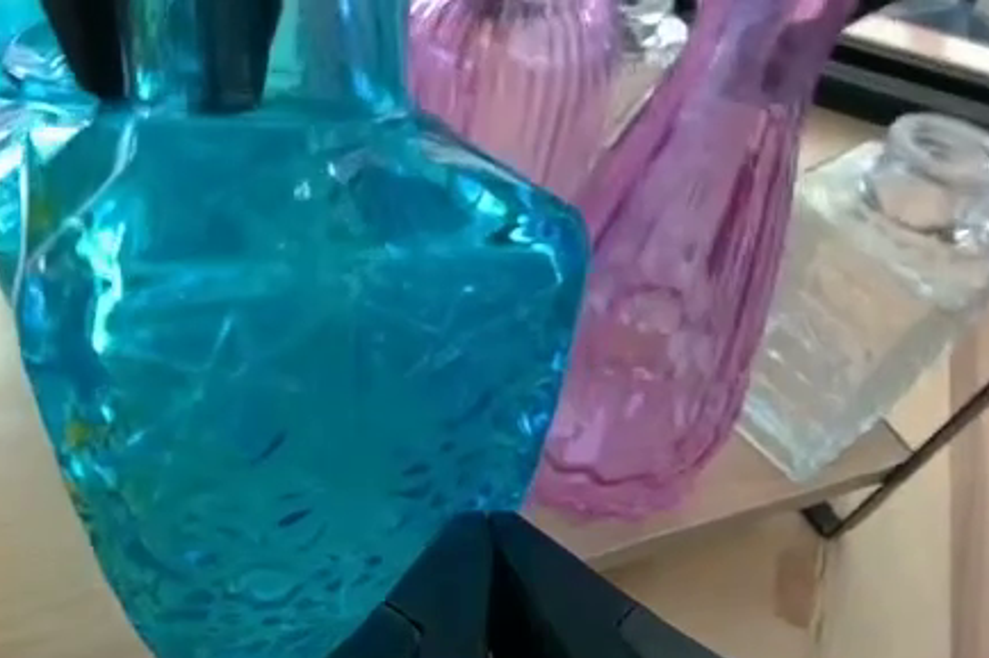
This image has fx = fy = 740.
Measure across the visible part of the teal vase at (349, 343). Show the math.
Physical size ≈ 6.6 cm
Opposite edges: (21, 343), (568, 343)
Apparent size = 568 − 21 = 547 px
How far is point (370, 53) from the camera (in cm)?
9.0
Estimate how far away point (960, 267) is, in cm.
17.0
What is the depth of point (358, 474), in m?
0.094
